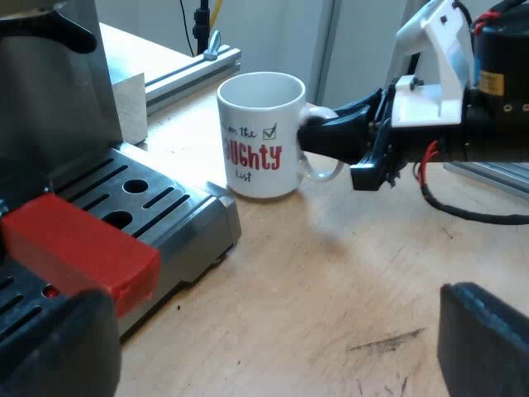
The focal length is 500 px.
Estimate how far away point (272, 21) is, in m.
1.411
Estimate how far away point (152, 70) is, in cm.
70.0
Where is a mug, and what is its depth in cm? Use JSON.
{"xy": [261, 136], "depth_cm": 43.4}
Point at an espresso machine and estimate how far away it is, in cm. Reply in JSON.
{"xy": [50, 91], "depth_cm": 36.1}
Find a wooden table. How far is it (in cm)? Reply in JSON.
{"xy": [331, 281], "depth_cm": 42.0}
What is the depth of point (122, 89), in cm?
49.1
